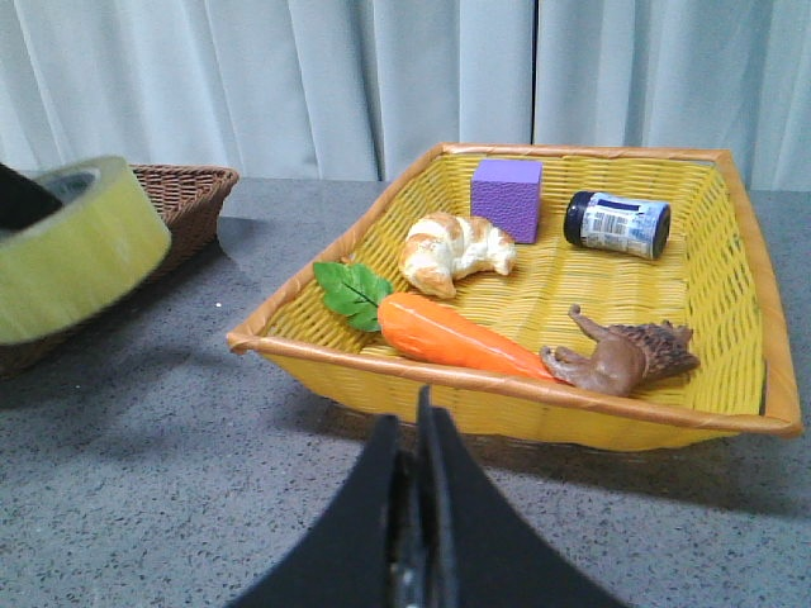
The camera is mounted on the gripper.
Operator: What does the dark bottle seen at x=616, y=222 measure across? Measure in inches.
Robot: approx. 1.8 inches
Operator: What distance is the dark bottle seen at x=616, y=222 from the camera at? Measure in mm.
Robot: approx. 525 millimeters
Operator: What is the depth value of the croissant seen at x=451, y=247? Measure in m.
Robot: approx. 0.512 meters
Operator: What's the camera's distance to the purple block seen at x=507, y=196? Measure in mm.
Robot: approx. 558 millimeters
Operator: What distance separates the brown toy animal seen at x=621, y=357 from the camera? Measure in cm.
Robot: approx. 36.4 centimeters
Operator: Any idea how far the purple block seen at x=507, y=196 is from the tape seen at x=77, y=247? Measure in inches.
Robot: approx. 14.4 inches
